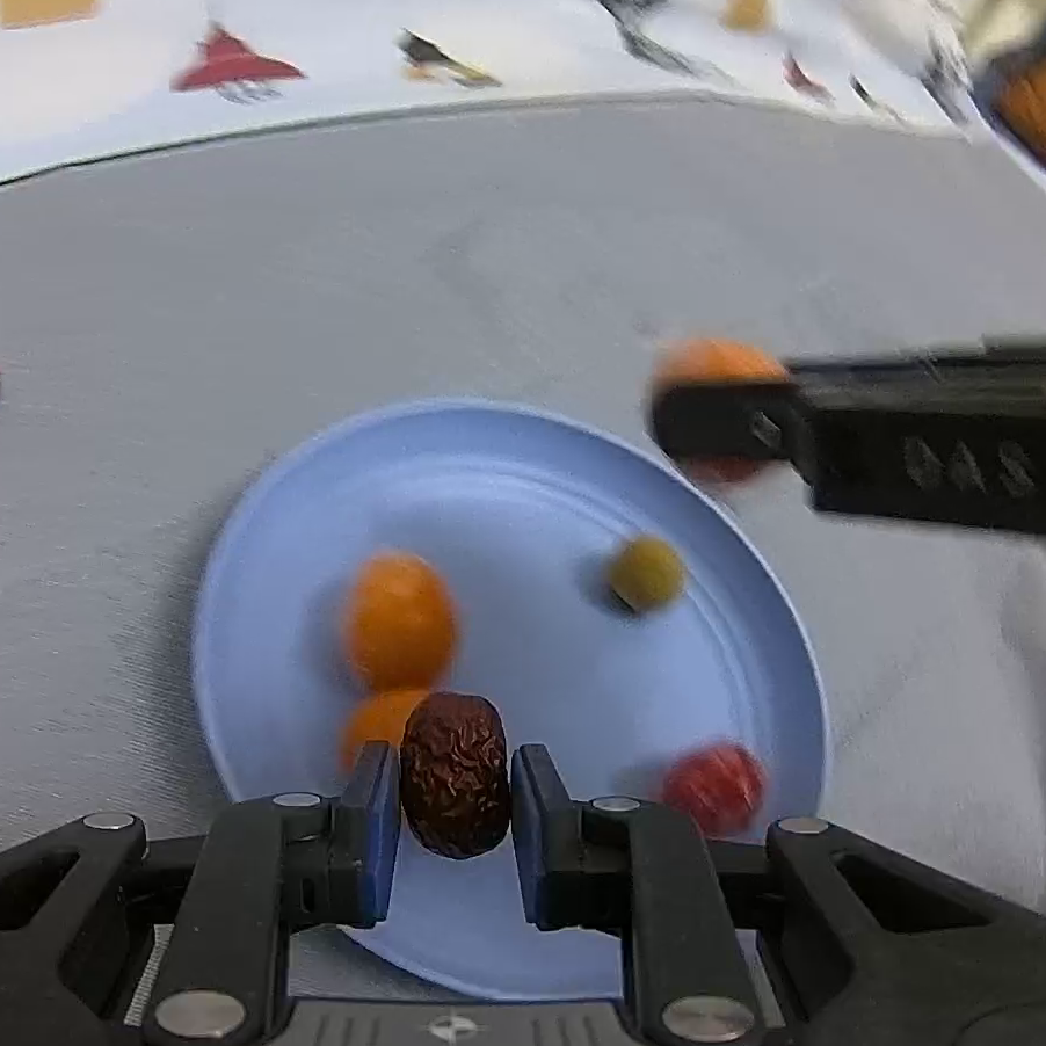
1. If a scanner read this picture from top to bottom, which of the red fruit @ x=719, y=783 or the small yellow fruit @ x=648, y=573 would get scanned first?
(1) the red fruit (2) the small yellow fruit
2
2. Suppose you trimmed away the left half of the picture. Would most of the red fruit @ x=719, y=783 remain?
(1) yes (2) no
1
